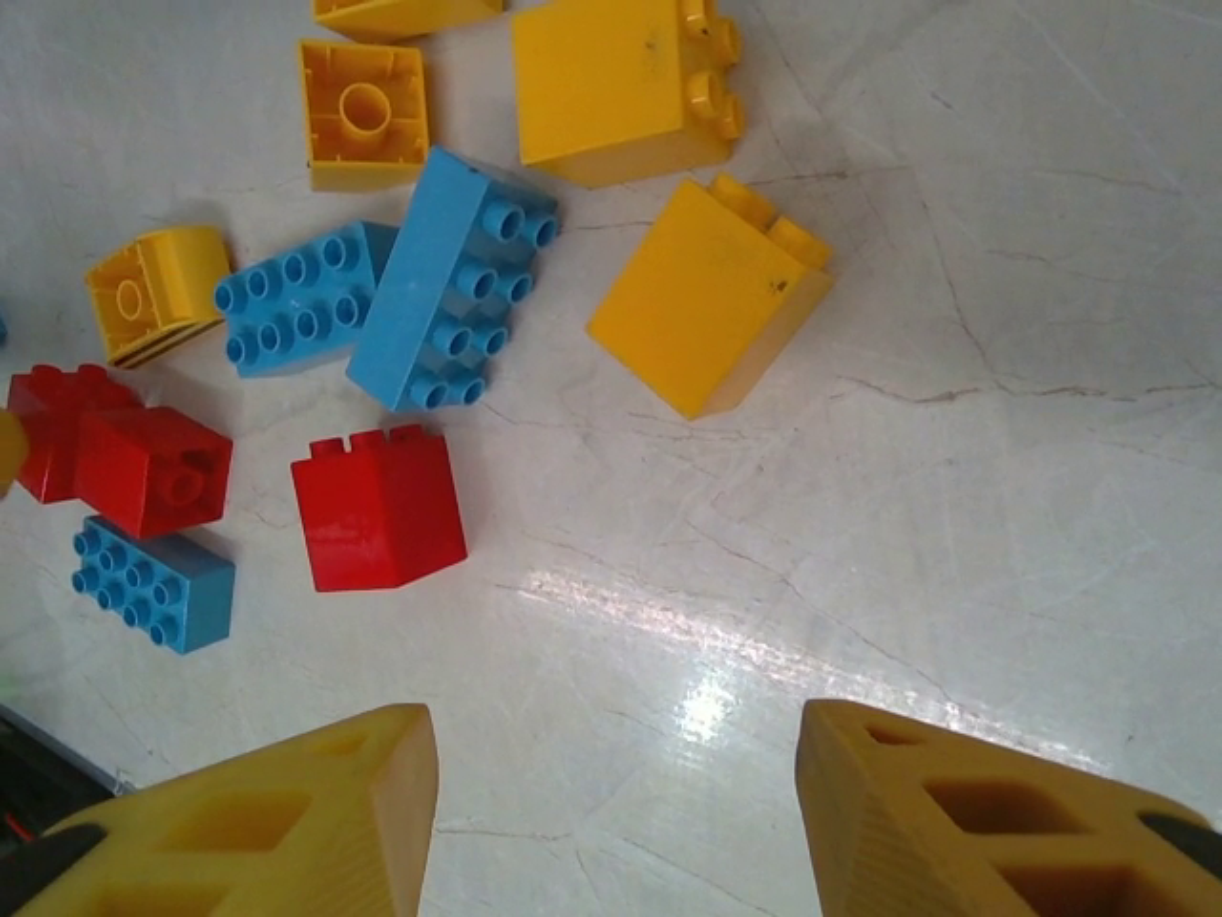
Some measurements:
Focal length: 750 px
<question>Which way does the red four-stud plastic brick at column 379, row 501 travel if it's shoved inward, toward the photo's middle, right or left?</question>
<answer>right</answer>
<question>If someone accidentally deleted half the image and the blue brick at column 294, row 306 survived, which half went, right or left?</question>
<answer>right</answer>
